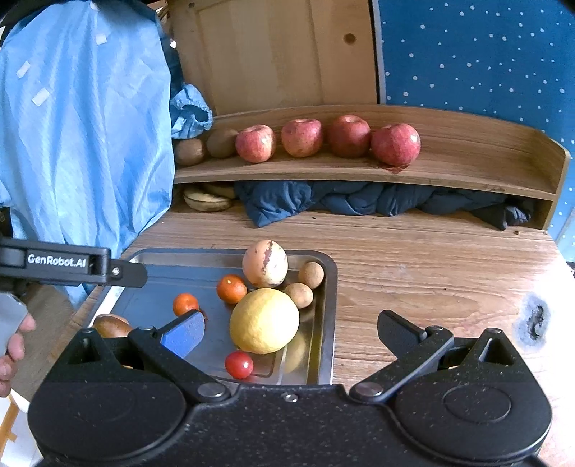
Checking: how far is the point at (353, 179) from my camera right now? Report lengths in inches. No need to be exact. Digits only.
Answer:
14
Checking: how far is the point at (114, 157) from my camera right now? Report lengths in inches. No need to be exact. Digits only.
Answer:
14
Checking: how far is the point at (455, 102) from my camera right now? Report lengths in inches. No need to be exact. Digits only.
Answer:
13
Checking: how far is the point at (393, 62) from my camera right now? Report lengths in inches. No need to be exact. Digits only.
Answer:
12
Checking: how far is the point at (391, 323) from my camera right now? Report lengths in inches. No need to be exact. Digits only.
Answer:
4
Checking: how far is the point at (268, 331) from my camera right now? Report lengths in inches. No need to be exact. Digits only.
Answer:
8
